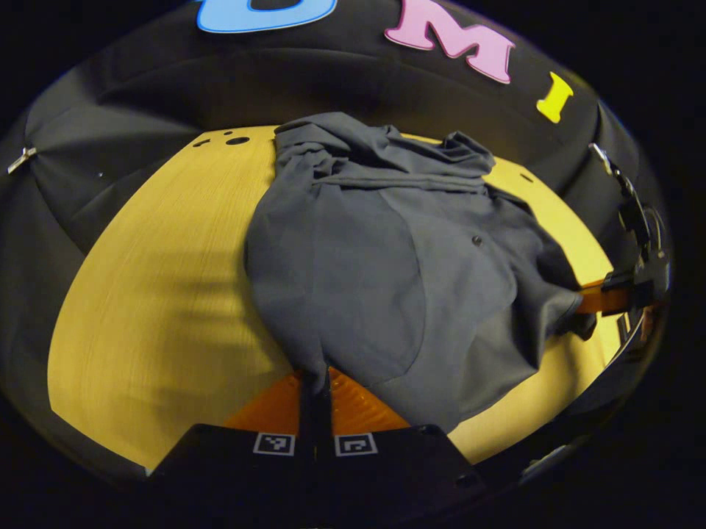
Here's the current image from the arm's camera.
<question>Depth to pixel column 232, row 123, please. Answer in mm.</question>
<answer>Approximately 462 mm</answer>
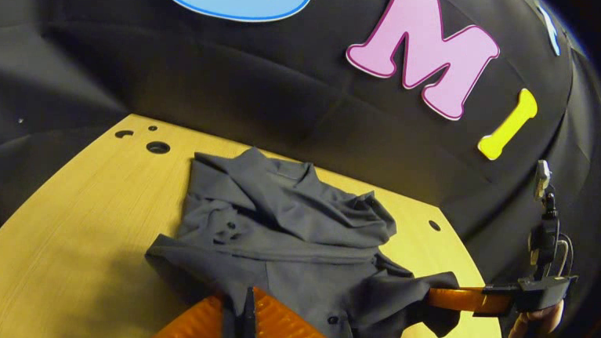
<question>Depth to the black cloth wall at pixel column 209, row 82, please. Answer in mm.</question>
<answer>Approximately 497 mm</answer>
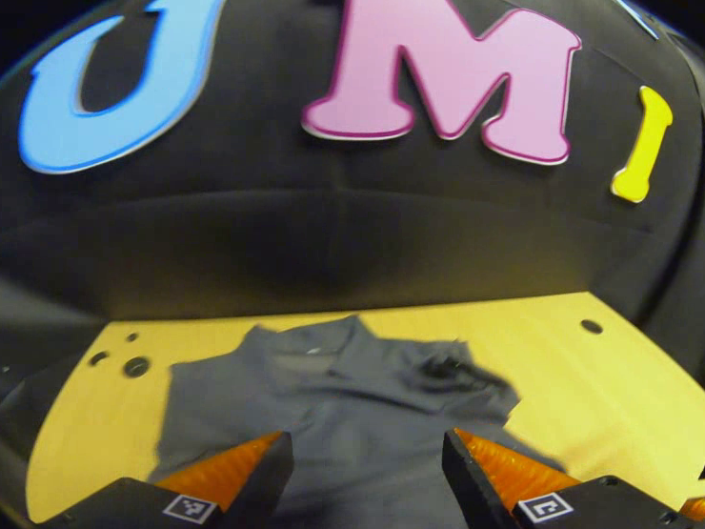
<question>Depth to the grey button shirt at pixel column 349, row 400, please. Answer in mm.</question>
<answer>Approximately 320 mm</answer>
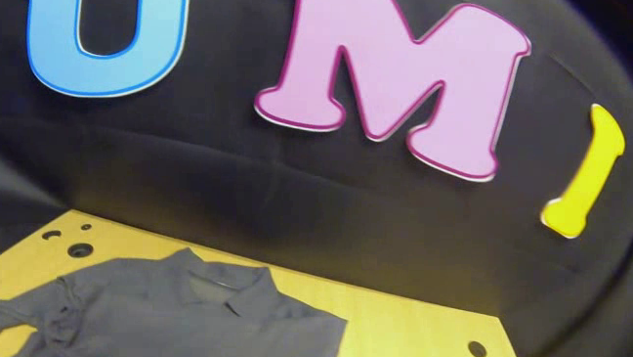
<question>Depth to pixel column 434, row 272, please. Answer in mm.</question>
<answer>Approximately 595 mm</answer>
